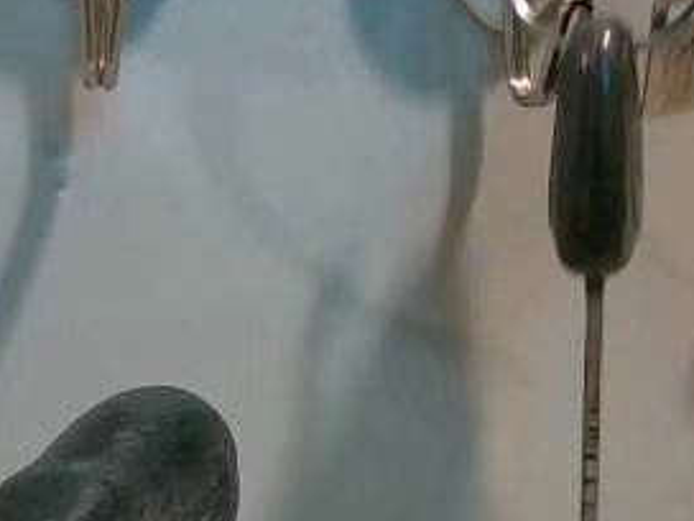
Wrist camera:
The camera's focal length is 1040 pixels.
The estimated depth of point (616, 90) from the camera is 0.130 m.
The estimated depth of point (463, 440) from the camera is 0.167 m.
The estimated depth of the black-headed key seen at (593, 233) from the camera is 0.134 m.
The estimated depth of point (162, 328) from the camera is 0.153 m.
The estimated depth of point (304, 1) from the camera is 0.157 m.
